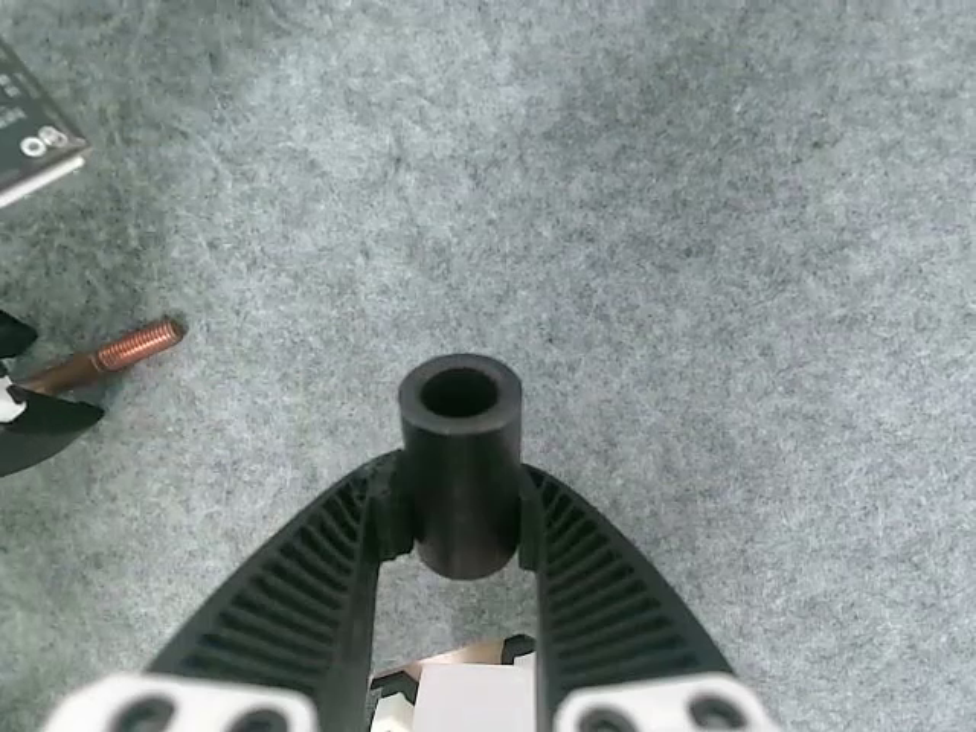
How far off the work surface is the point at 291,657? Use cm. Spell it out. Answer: seventeen centimetres
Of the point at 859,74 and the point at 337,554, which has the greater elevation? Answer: the point at 337,554
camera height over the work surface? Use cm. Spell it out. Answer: twenty-five centimetres
